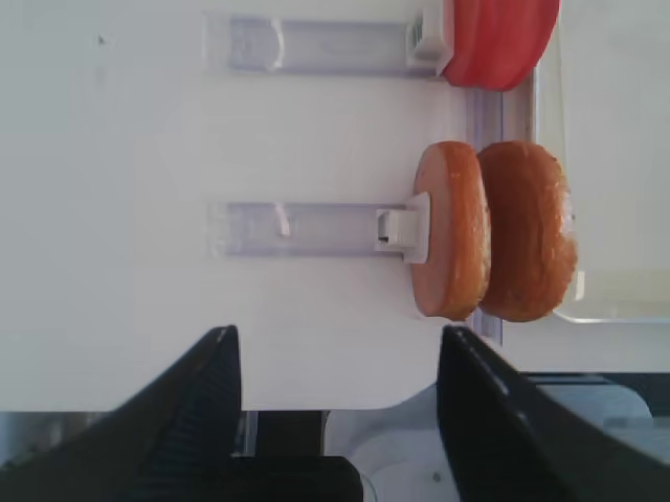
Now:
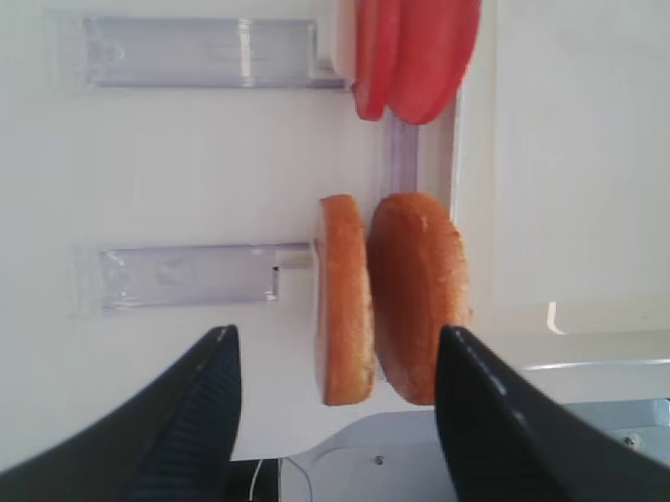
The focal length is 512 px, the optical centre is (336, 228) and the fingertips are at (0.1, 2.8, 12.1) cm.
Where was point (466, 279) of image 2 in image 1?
[567, 190]
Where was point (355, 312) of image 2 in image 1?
[476, 210]
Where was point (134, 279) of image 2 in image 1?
[255, 229]
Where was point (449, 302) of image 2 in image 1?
[555, 205]
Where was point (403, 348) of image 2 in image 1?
[507, 267]
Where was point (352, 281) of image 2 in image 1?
[471, 186]
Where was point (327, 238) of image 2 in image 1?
[445, 158]
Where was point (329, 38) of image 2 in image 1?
[435, 20]
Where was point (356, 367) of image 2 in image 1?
[477, 260]
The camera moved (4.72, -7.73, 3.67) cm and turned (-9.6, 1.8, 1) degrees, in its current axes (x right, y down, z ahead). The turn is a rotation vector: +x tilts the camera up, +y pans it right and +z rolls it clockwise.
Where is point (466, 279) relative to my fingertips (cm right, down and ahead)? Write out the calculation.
Match in image 1: (567, 190)
Lens distortion: small
Corrected for the turn = (567, 190) rotated by (9.6, -1.8, -1) degrees = (552, 99)
Disparity in y = 99 - 279 = -180 px
Pixels from centre = 99 - 228 = -129 px
Depth = (focal length × move down - pixels from centre × move ahead) / disparity = (512 × (-7.73) - (-129) × 3.67) / (-180) = (-3957.76 - (-473.43)) / (-180) = -3484.33 / (-180) = 19.4 cm
Right of the camera = (x - centre x) × depth / focal length = (466 - 336) × 19.4 / 512 = 4.9 cm
Down from the camera = (y - centre y) × depth / focal length = (279 - 228) × 19.4 / 512 = 1.9 cm
Offset = (right, down, depth) - fingertips = (4.9, 1.9, 19.4) - (0.1, 2.8, 12.1) = (4.8, -0.9, 7.3) cm
Between the fingers? no
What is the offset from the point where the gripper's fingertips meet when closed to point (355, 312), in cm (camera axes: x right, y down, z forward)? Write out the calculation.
Match in image 1: (476, 210)
Lens distortion: small
Corrected for the turn = (476, 210) rotated by (9.6, -1.8, -1) degrees = (460, 121)
Disparity in y = 121 - 312 = -191 px
Pixels from centre = 121 - 228 = -107 px
Depth = (focal length × move down - pixels from centre × move ahead) / disparity = (512 × (-7.73) - (-107) × 3.67) / (-191) = (-3957.76 - (-392.69)) / (-191) = -3565.07 / (-191) = 18.7 cm
Right of the camera = (x - centre x) × depth / focal length = (355 - 336) × 18.7 / 512 = 0.7 cm
Down from the camera = (y - centre y) × depth / focal length = (312 - 228) × 18.7 / 512 = 3.1 cm
Offset = (right, down, depth) - fingertips = (0.7, 3.1, 18.7) - (0.1, 2.8, 12.1) = (0.6, 0.3, 6.6) cm
Between the fingers? no
